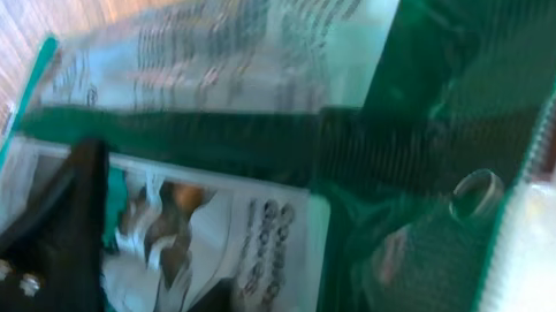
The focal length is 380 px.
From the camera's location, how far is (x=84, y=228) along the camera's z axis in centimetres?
15.0

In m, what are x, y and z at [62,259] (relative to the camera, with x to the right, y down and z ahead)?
(-0.081, 0.039, 0.148)

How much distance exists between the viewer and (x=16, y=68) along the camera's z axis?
0.43 metres

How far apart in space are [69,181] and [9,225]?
3.3 cm

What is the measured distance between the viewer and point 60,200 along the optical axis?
0.534 feet

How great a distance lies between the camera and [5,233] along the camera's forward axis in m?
0.17

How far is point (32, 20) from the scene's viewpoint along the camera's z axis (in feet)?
1.30

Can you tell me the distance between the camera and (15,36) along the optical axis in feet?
1.31

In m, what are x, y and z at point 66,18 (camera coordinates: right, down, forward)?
(-0.222, -0.144, 0.416)

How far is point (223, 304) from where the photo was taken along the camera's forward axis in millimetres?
82

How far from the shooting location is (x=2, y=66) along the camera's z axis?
16.49 inches

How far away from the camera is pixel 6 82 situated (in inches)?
17.23

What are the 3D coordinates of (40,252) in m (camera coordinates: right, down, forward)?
(-0.098, 0.040, 0.162)
